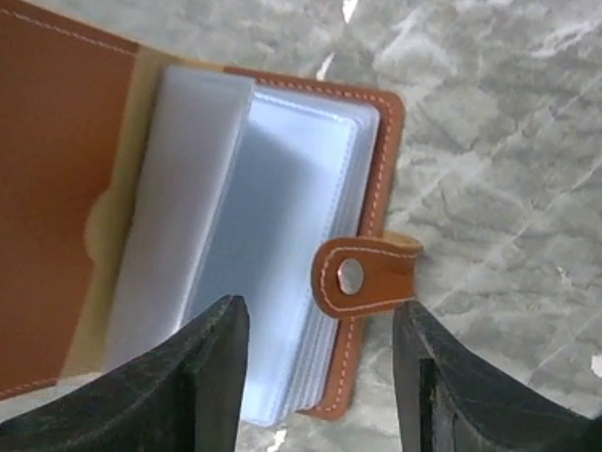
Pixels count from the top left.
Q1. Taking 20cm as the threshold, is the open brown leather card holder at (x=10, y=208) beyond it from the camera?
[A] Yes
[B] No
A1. [B] No

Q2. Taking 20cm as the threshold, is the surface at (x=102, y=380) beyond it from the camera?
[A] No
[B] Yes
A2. [A] No

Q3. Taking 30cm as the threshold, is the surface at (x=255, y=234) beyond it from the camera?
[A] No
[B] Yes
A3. [A] No

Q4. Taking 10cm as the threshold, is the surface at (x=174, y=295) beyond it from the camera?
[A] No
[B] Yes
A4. [B] Yes

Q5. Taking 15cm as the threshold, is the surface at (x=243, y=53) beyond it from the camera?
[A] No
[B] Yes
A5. [B] Yes

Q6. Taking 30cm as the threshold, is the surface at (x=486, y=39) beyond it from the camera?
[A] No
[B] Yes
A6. [A] No

